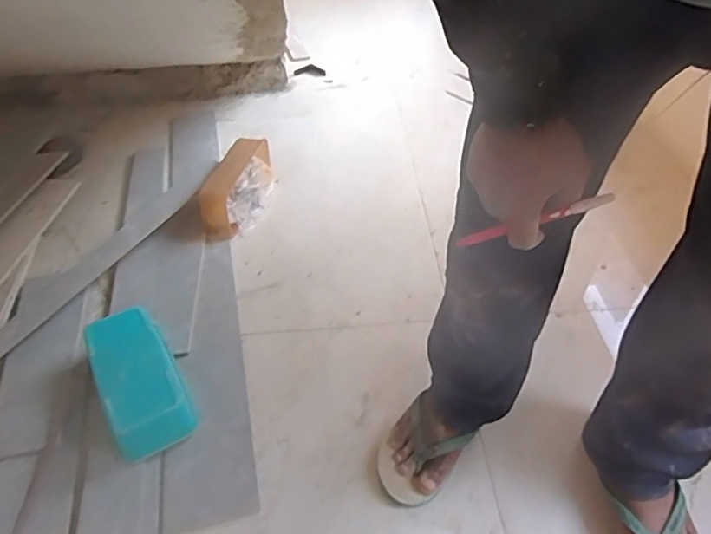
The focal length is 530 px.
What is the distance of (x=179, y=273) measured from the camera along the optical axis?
3.733 ft

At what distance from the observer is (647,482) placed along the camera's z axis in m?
0.730

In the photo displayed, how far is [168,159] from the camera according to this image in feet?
4.678

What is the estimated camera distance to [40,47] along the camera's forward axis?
117.9 centimetres

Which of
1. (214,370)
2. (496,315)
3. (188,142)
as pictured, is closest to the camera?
(496,315)

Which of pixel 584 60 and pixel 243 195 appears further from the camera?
pixel 243 195

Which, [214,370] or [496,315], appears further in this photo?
[214,370]

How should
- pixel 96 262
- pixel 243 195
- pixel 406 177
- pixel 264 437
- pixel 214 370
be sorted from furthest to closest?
pixel 406 177
pixel 243 195
pixel 96 262
pixel 214 370
pixel 264 437

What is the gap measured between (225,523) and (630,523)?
1.841 ft

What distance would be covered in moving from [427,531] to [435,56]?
58.20 inches

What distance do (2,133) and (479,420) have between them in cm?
158.3

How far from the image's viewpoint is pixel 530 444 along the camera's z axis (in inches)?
32.66

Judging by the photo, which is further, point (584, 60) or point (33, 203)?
point (33, 203)

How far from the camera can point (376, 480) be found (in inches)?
31.82

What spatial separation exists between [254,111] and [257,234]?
0.600 metres

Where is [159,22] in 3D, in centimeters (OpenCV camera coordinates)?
(-40.8, -50.9, 110.9)

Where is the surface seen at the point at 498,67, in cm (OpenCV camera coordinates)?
(11.2, -15.8, 42.1)

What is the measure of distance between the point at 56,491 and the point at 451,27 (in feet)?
2.763

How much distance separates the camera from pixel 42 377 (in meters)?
0.961

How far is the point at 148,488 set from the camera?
2.619ft

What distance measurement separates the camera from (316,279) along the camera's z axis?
111.7 cm

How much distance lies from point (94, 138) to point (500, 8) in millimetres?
1464

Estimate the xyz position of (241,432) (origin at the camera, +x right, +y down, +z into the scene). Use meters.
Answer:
(-0.186, 0.269, 0.870)
